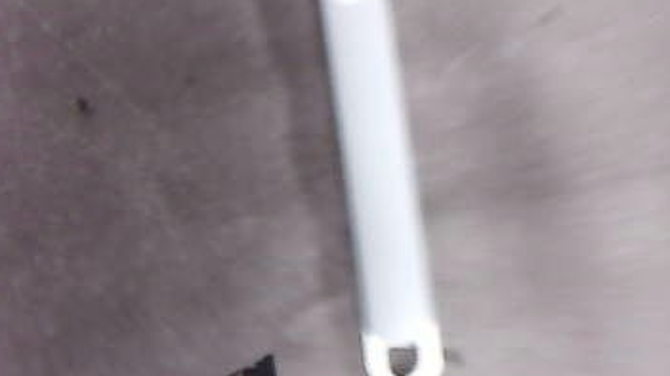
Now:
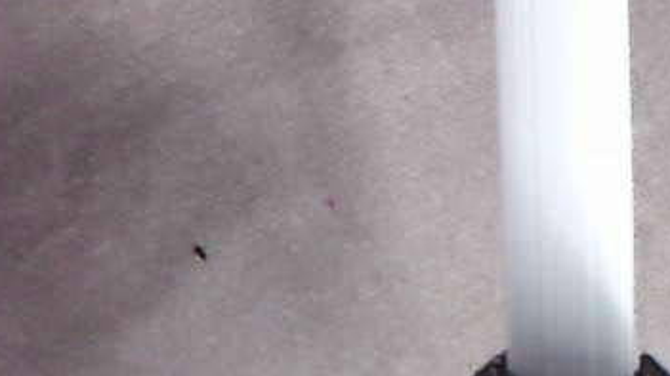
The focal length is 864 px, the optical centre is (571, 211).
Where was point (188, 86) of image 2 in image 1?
[480, 179]
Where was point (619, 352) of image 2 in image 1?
moved
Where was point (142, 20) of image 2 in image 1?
[456, 101]
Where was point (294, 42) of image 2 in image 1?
[588, 158]
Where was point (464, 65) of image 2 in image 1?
out of view
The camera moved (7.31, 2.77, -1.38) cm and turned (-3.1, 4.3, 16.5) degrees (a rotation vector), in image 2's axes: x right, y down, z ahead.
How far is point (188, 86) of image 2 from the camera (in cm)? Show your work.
Same point in image 1: (480, 179)
Lens distortion: small
With the camera's turn undone = (480, 179) rotated by (3.1, -4.3, -16.5) degrees = (402, 169)
Disparity in x = 402 - 188 = 214 px
Pixels from centre = 402 - 571 = -169 px
Depth = (focal length * move right - pixels from centre * move ahead) / disparity = (864 * 7.31 - (-169) * (-1.38)) / 214 = (6315.84 - 233.22) / 214 = 6082.62 / 214 = 28.4 cm
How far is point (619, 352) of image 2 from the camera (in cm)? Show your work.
Same point in image 1: it moved, so can't triangulate
Depth by eye ~ 11.7 cm
